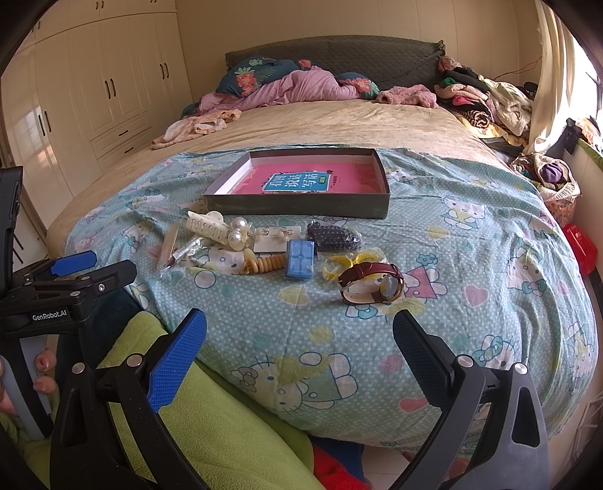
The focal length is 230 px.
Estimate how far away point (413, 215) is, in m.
0.326
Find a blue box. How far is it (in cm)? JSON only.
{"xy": [300, 259], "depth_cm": 26.1}
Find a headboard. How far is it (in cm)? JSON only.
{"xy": [352, 55], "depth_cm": 147.7}
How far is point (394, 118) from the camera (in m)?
0.865
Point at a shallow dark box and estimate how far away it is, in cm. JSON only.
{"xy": [302, 207], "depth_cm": 34.3}
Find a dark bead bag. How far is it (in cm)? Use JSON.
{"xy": [334, 236], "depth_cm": 29.0}
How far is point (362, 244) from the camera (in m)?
0.298
